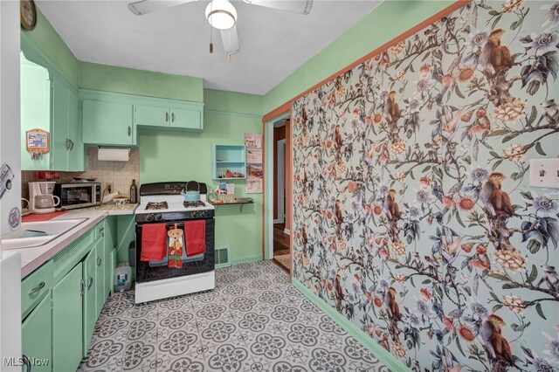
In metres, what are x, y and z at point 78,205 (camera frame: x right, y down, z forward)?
(-1.93, 0.19, 2.40)

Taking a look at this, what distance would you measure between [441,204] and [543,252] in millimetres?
418

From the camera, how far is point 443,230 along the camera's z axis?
4.29ft

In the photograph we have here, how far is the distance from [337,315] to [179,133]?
2682 mm

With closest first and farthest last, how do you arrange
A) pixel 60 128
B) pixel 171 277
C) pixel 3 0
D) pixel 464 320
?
pixel 3 0, pixel 464 320, pixel 60 128, pixel 171 277

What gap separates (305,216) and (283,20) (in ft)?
5.72

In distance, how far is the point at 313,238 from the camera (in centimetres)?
249

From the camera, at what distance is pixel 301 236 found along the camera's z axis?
106 inches

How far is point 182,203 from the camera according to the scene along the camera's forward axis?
2.91m

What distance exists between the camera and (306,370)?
1.64 m

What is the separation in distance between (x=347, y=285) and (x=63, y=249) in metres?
1.89

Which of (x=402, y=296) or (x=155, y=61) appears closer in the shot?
(x=402, y=296)

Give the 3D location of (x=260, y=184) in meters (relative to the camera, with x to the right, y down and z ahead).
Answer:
(-0.27, -0.02, 3.62)

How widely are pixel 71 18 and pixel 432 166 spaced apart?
268cm

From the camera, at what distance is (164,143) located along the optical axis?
3.08 meters

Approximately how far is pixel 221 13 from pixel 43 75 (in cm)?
151

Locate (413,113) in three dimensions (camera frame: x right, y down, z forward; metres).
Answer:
(0.78, -0.42, 1.46)

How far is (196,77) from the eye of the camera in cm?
292

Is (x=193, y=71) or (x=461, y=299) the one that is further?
(x=193, y=71)

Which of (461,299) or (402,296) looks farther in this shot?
(402,296)

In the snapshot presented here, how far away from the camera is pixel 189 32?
2016mm

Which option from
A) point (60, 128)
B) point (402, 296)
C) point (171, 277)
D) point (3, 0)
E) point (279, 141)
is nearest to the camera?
point (3, 0)

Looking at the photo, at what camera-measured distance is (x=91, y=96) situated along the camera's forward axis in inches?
99.0
